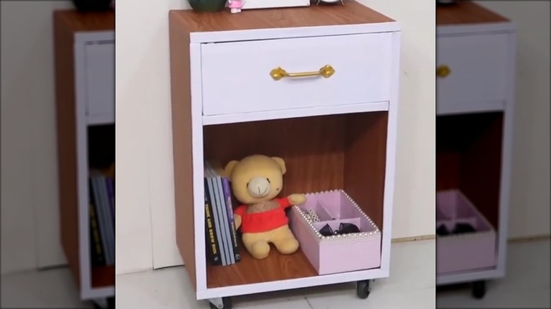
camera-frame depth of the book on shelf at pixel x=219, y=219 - 2.78m
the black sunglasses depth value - 2.88m
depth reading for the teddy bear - 2.93m
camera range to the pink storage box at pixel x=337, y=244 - 2.78m
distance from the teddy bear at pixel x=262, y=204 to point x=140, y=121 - 0.39m
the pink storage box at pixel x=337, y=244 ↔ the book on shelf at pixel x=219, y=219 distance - 0.27m
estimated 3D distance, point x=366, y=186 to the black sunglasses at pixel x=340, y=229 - 0.12m
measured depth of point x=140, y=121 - 2.72m
